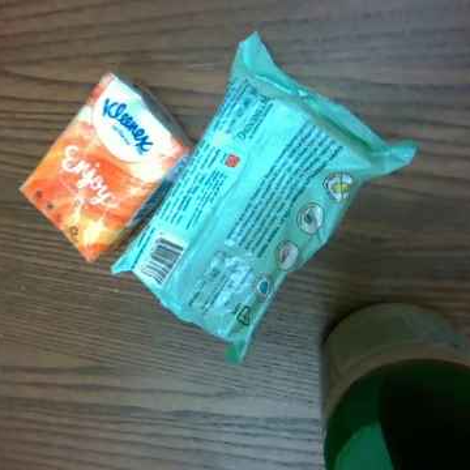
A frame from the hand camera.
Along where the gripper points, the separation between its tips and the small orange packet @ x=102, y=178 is 0.114m.
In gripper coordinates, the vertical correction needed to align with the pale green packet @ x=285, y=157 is 0.028m up.
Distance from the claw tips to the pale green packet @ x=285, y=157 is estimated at 0.109m.
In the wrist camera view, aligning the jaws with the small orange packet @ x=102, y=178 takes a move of 0.035m to the left and 0.014m up.
